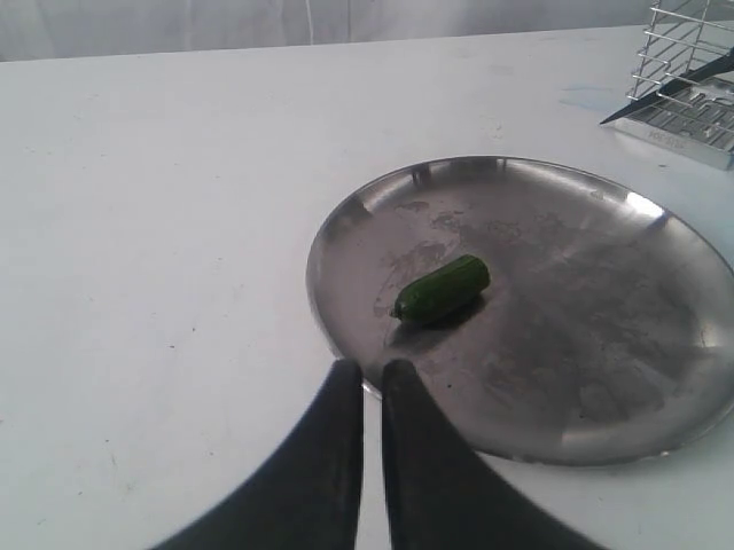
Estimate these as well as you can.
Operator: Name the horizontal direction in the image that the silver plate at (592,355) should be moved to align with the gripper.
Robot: left
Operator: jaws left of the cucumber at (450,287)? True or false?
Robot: true
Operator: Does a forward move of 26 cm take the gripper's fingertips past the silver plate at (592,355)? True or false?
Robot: true
